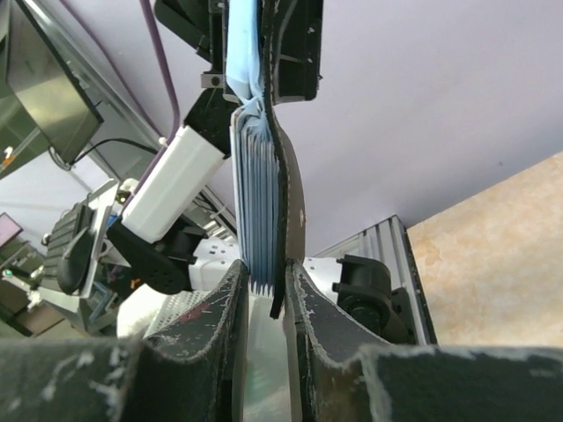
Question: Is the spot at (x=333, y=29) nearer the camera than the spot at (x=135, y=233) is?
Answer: No

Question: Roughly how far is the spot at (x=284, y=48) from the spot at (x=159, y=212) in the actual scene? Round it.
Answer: Approx. 28 centimeters

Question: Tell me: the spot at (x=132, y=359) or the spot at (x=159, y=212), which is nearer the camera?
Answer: The spot at (x=132, y=359)

